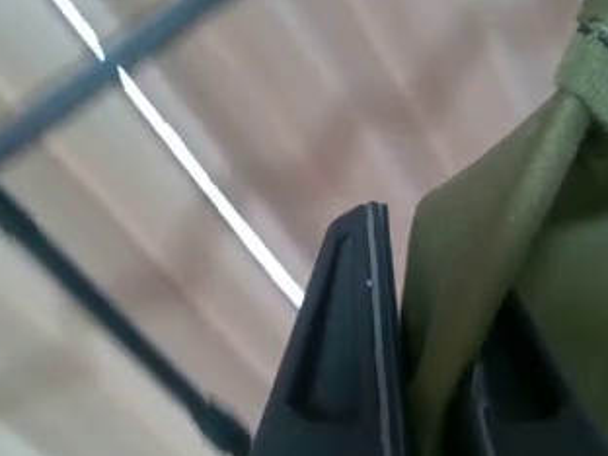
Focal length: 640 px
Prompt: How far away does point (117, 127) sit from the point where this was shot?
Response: 0.727 meters

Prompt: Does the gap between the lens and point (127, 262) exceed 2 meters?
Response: no

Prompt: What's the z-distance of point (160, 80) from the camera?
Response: 0.701 meters

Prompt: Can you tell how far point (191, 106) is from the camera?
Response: 0.720 meters

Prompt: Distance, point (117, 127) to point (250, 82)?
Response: 0.155 meters

